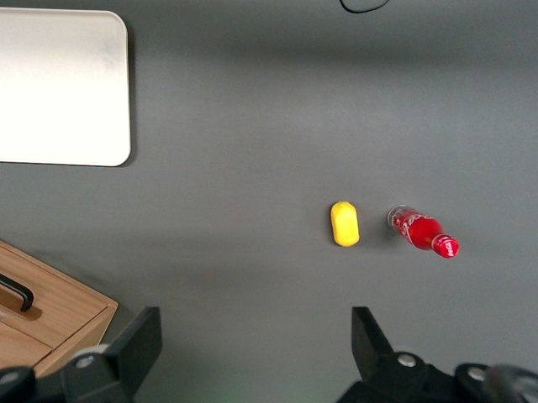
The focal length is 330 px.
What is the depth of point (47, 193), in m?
0.610
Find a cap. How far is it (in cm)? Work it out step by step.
Pixel: (446, 247)
Edges: (440, 255), (450, 236)
Span in pixels = √((450 − 440)² + (255 − 236)²) = 21 px
Physical span ≈ 2.8 cm
Distance from the camera = focal length × physical span / span in pixels = 330 × 2.8 / 21 = 44.0 cm
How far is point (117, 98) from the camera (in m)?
0.578
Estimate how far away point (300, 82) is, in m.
0.566
